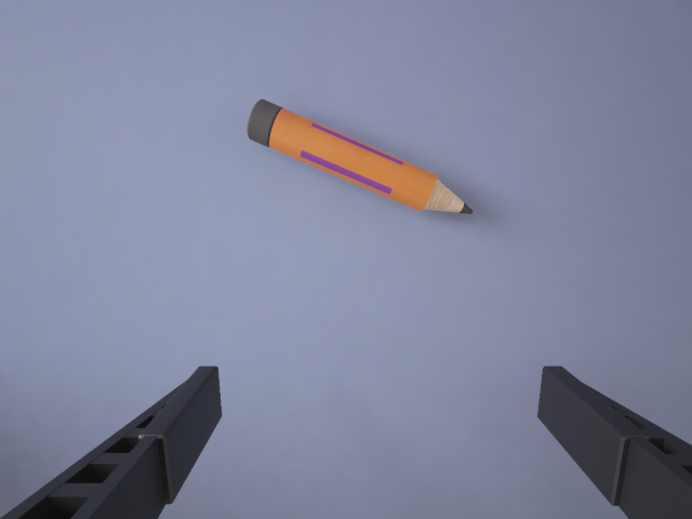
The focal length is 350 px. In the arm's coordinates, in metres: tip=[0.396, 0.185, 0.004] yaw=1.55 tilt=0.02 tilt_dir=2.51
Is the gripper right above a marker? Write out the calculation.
Marker: pixel (349, 159)
Spot straight below the gripper: (366, 320)
Error right in the image ≈ -0.009 m
Error up in the image ≈ 0.081 m
Image right, in the arm's axes = (cos(yaw), sin(yaw)) = (cos(1.55), sin(1.55)) = (0.021, 1.000)
Image up, in the arm's axes = (-sin(yaw), cos(yaw)) = (-1.000, 0.021)
Move = error right * image right + error up * image up = -0.009 * (0.021, 1.000) + 0.081 * (-1.000, 0.021) = (-0.081, -0.007) m
New position = tip + move = (0.396, 0.185) + (-0.081, -0.007) = (0.315, 0.178) m
Distance to move = sqrt((-0.081)^2 + (-0.007)^2) = 0.081 m
Lined up (within 0.02 m)? 0.081 >= 0.02, so no
